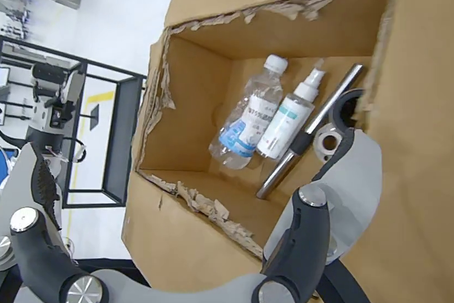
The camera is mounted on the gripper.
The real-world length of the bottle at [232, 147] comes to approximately 7.3 inches.
